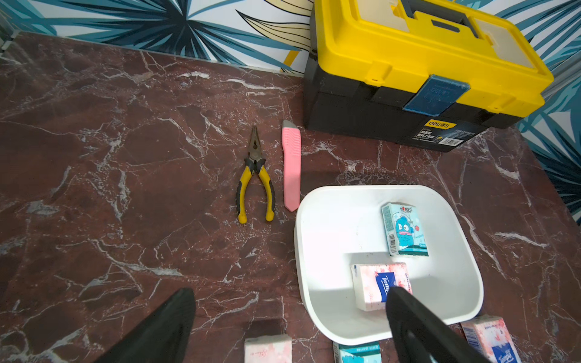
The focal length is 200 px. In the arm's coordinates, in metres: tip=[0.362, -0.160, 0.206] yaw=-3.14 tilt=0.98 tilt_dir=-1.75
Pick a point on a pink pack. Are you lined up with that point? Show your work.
Pink pack: at (374, 282)
Where the gripper would land if lowered vertically: (251, 295)
Error right in the picture ≈ 0.156 m
Error up in the picture ≈ 0.013 m
Picture right, in the arm's axes = (cos(yaw), sin(yaw)) = (cos(-3.14), sin(-3.14)) = (-1.000, -0.002)
Picture up, in the arm's axes = (-sin(yaw), cos(yaw)) = (0.002, -1.000)
Move = error right × picture right + error up × picture up = 0.156 × (-1.000, -0.002) + 0.013 × (0.002, -1.000) = (-0.156, -0.013) m
Goal = tip + move = (0.362, -0.160) + (-0.156, -0.013) = (0.206, -0.173) m
Distance to move = √((-0.156)² + (-0.013)²) = 0.157 m
Lined up (within 0.02 m)? 0.157 ≥ 0.02, so no
